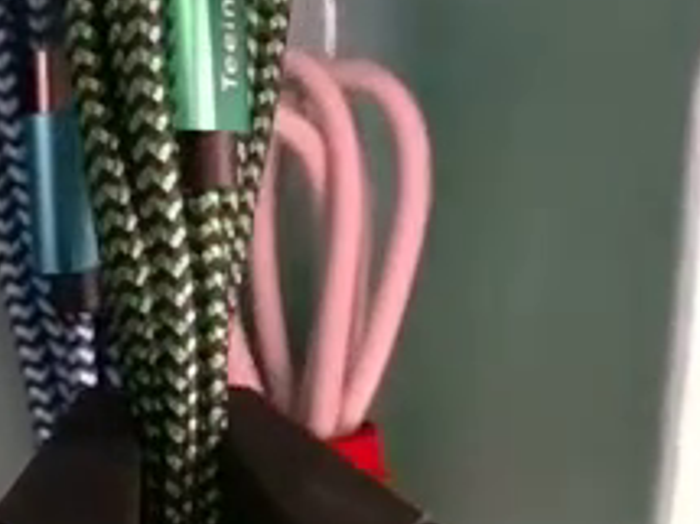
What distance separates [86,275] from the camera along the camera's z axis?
100 mm

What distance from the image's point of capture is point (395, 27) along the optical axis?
138mm

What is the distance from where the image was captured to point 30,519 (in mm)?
72

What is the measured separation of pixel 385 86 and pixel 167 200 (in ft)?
0.16

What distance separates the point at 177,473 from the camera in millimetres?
92

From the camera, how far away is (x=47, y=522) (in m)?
0.07

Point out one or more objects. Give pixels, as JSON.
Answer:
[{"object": "green cable", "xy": [180, 112]}]

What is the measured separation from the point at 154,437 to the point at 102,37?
38 mm

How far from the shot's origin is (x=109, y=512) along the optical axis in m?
0.07

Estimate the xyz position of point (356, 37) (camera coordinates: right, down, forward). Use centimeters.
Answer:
(0.0, -2.9, 14.1)

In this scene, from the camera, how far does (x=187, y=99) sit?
0.317 ft

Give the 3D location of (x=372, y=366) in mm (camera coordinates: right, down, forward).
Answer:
(2, 12, 128)

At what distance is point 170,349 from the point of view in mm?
93
